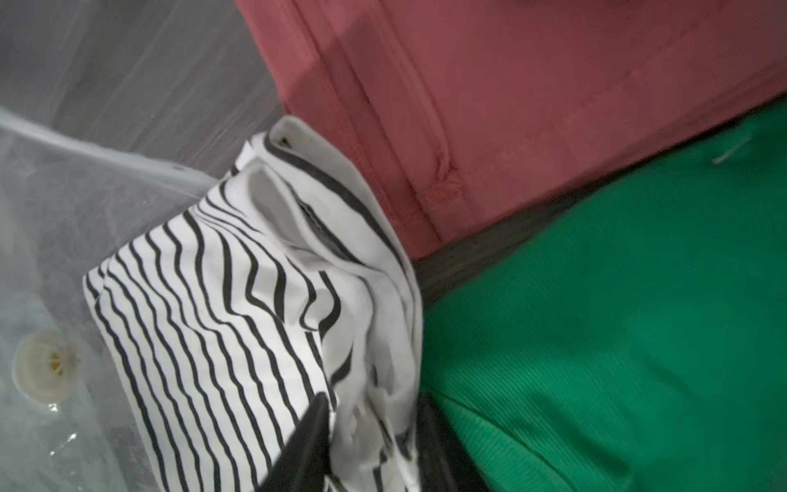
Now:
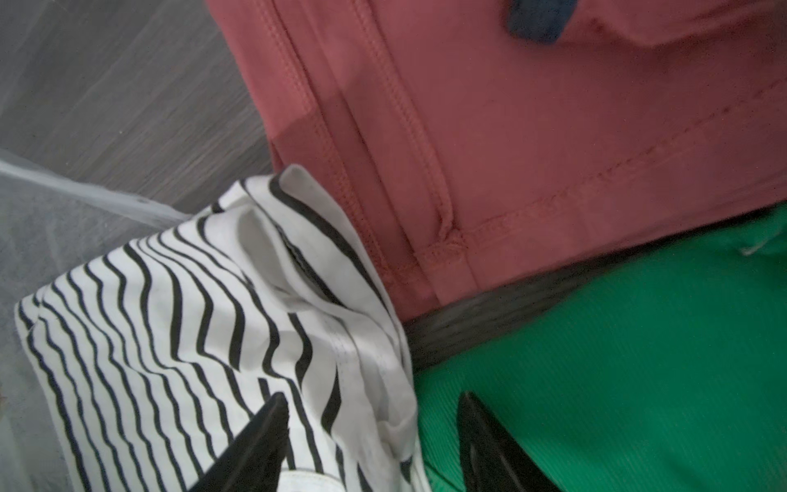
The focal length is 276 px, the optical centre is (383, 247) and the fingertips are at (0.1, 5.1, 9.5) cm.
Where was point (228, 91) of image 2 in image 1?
[245, 66]
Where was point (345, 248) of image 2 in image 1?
[354, 203]
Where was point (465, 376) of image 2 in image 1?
[467, 303]
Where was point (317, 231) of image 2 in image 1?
[322, 186]
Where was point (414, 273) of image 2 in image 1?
[418, 216]
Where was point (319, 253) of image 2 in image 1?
[331, 210]
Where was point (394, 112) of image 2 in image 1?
[393, 65]
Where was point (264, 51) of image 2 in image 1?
[275, 21]
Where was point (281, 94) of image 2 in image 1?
[291, 58]
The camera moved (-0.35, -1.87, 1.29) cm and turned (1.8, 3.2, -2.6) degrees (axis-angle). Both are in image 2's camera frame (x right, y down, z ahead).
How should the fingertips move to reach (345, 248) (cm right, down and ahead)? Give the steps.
Same point in image 1: (354, 203)
Lens distortion: small, but non-square pixels can throw off triangulation
Estimated depth ≈ 10.0 cm
Right of the camera = (x - centre x) · depth / focal length = (345 - 383) · 10.0 / 276 = -1.4 cm
Down from the camera = (y - centre y) · depth / focal length = (248 - 247) · 10.0 / 276 = 0.0 cm
From the fingertips = (right, down, depth) - fingertips = (-1.4, 0.0, 10.0) - (0.1, 5.1, 9.5) = (-1.5, -5.1, 0.5) cm
Between the fingers? no
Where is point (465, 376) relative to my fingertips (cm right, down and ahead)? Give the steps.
Same point in image 1: (467, 303)
Lens distortion: small
Without the rotation = (467, 303) rotated by (-1.8, -3.2, 2.6) degrees = (448, 315)
Disparity in y = 315 - 376 = -61 px
Pixels from centre = 315 - 247 = 68 px
Depth = (focal length · move down - pixels from centre · move ahead) / disparity = (276 · (-1.87) - 68 · 1.29) / (-61) = (-516.12 - 87.72) / (-61) = -603.84 / (-61) = 9.9 cm
Right of the camera ≈ 3.0 cm
Down from the camera ≈ 4.3 cm
From the fingertips = (right, down, depth) - fingertips = (3.0, 4.3, 9.9) - (0.1, 5.1, 9.5) = (2.9, -0.8, 0.4) cm
Between the fingers? maybe
